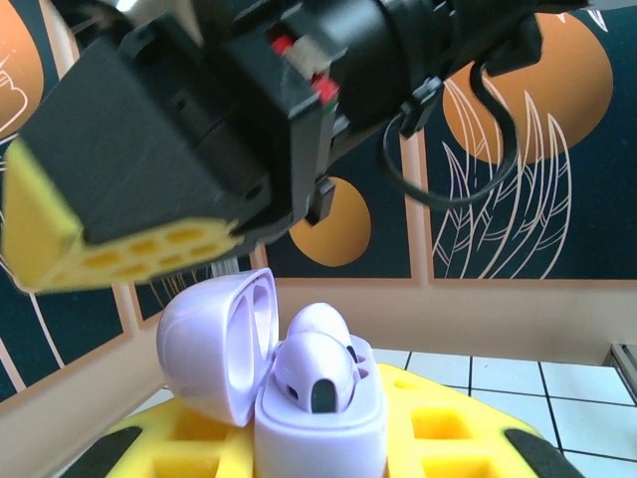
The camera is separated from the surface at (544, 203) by 0.628 meters.
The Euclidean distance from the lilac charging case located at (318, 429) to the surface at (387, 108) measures 0.103 meters.
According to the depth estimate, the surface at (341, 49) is 0.088 meters from the camera.
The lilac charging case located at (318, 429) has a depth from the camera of 0.054 meters.
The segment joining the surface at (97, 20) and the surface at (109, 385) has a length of 0.628 meters.
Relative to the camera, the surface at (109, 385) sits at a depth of 0.628 meters.
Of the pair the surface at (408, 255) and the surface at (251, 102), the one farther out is the surface at (408, 255).
